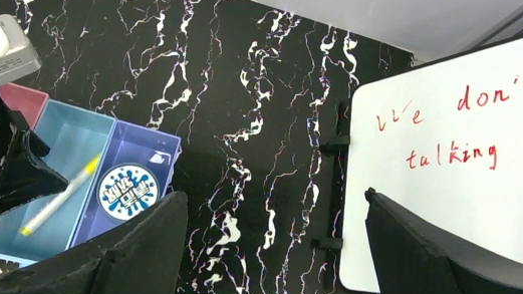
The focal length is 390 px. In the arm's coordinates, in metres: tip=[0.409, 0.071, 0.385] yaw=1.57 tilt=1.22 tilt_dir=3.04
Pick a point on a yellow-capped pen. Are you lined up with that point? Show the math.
Yellow-capped pen: pixel (47, 211)
Where the gripper would land if lowered vertically: (196, 262)
Gap right in the picture ≈ -0.171 m
Gap up in the picture ≈ 0.052 m
Picture right, in the arm's axes = (cos(yaw), sin(yaw)) = (cos(1.57), sin(1.57)) = (0.001, 1.000)
Picture up, in the arm's axes = (-sin(yaw), cos(yaw)) = (-1.000, 0.001)
Move = gap right × picture right + gap up × picture up = -0.171 × (0.001, 1.000) + 0.052 × (-1.000, 0.001) = (-0.052, -0.171) m
Target = tip + move = (0.409, 0.071) + (-0.052, -0.171) = (0.357, -0.100) m
Length of the move = √((-0.052)² + (-0.171)²) = 0.179 m
Lined up (within 0.02 m)? 0.179 ≥ 0.02, so no
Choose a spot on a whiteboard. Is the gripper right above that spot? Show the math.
Whiteboard: pixel (511, 103)
Where the gripper would land if lowered vertically: (196, 262)
Gap right in the picture ≈ 0.310 m
Gap up in the picture ≈ 0.157 m
Picture right, in the arm's axes = (cos(yaw), sin(yaw)) = (cos(1.57), sin(1.57)) = (0.001, 1.000)
Picture up, in the arm's axes = (-sin(yaw), cos(yaw)) = (-1.000, 0.001)
Move = gap right × picture right + gap up × picture up = 0.310 × (0.001, 1.000) + 0.157 × (-1.000, 0.001) = (-0.157, 0.310) m
Target = tip + move = (0.409, 0.071) + (-0.157, 0.310) = (0.252, 0.381) m
Length of the move = √((-0.157)² + 0.310²) = 0.347 m
Lined up (within 0.02 m)? 0.347 ≥ 0.02, so no
